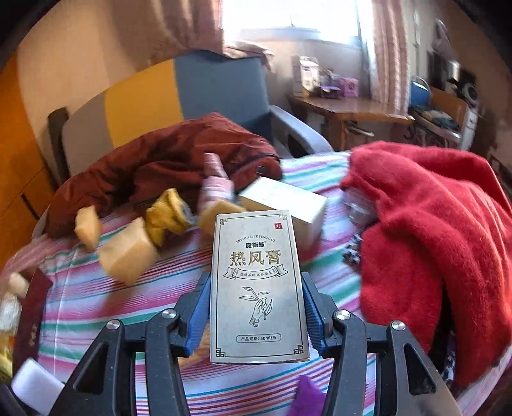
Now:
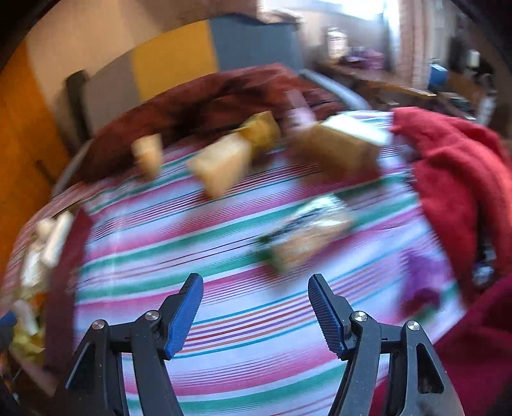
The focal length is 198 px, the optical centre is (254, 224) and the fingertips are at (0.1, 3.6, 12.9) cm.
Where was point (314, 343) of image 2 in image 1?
out of view
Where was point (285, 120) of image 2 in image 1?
[201, 192]
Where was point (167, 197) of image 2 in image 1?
[96, 275]
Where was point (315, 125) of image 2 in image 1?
[220, 202]
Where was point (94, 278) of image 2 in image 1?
[47, 336]
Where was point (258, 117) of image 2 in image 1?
[164, 197]
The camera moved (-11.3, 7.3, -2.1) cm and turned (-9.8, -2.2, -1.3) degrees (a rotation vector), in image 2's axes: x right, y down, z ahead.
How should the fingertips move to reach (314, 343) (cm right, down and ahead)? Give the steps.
In image 1: out of view, so can't triangulate
Estimated depth ≈ 13.7 cm
Right of the camera ≈ 4.9 cm
Down from the camera ≈ 9.9 cm
Offset = (right, down, depth) - fingertips = (4.9, 9.9, 13.7) - (0.1, 3.6, 12.9) = (4.8, 6.3, 0.8) cm
Between the fingers? no
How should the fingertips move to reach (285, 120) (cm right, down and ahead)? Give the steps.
In image 1: (201, 192)
Lens distortion: too large to triangulate
Estimated depth ≈ 27.3 cm
Right of the camera ≈ 4.7 cm
Down from the camera ≈ -16.1 cm
Offset = (right, down, depth) - fingertips = (4.7, -16.1, 27.3) - (0.1, 3.6, 12.9) = (4.6, -19.7, 14.4) cm
Between the fingers? no
